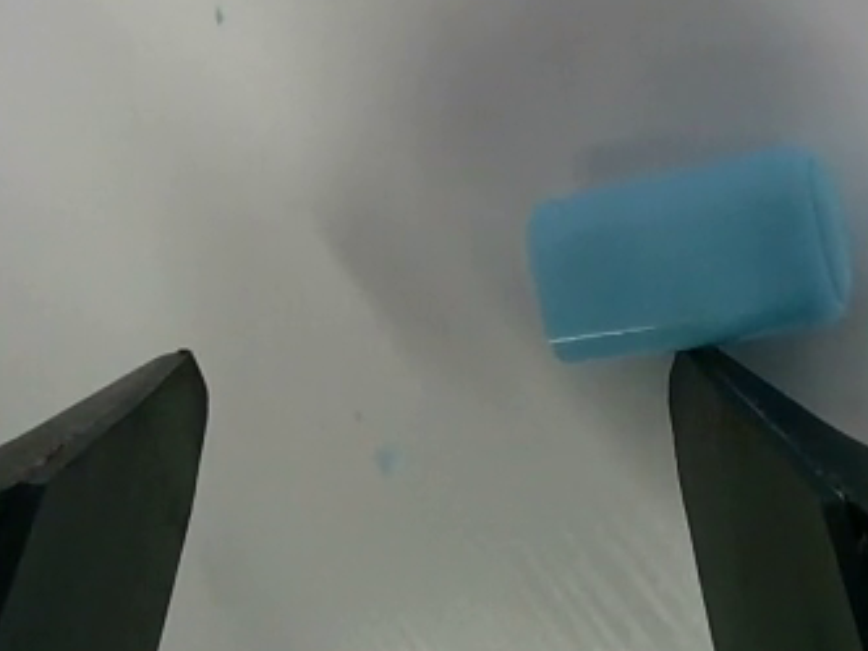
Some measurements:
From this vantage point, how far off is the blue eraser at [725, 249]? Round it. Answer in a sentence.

The blue eraser at [725, 249] appears at a camera distance of 13 centimeters.

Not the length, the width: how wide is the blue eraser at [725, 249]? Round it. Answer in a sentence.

A grasp on the blue eraser at [725, 249] requires a jaw opening of about 2 centimeters.

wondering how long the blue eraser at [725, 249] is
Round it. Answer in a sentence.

Judging from the image, the blue eraser at [725, 249] is about 4 centimeters long.

